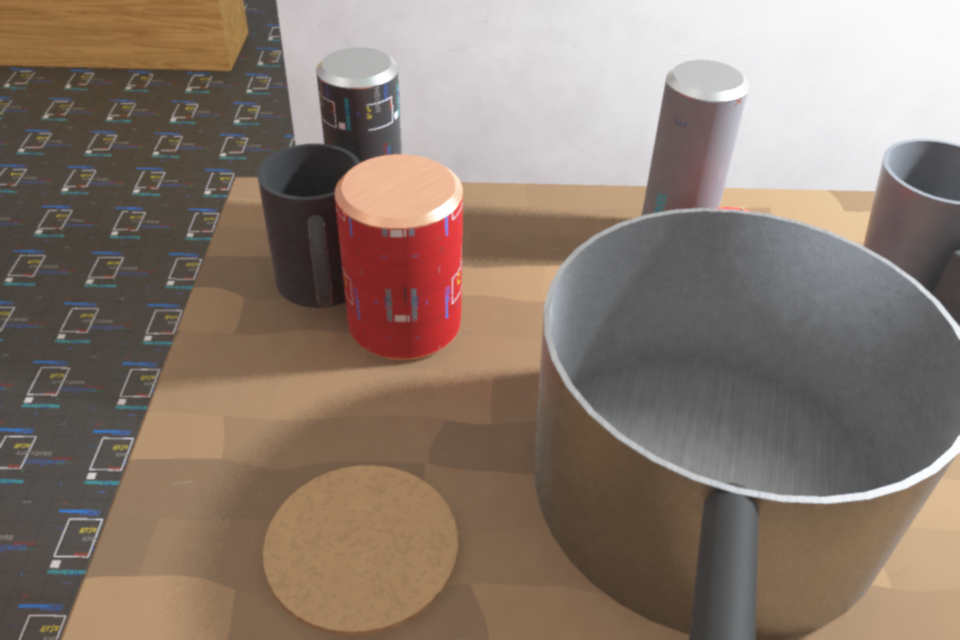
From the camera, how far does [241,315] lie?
0.59 meters

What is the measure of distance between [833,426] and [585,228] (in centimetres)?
23.7

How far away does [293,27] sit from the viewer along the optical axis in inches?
36.15

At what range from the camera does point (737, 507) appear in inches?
13.47

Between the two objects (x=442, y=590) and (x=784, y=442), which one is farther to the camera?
(x=784, y=442)

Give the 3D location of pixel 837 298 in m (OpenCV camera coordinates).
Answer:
(0.199, -0.012, 0.494)

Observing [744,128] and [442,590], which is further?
[744,128]

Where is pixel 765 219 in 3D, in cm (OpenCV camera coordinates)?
(15.8, -5.6, 49.1)

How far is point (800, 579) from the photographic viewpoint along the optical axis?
15.24 inches

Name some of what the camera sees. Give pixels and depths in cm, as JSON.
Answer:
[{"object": "pot", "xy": [744, 401], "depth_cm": 53.7}, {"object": "coaster", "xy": [360, 550], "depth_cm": 45.3}]

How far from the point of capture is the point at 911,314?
454mm

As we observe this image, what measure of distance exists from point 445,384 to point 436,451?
0.05 m

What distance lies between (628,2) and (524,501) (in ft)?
1.99

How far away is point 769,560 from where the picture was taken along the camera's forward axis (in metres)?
0.38

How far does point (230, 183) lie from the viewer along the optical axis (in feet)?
6.80

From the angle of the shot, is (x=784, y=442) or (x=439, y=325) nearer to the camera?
(x=784, y=442)

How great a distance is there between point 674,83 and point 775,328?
0.17 m

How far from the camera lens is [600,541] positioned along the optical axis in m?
0.42
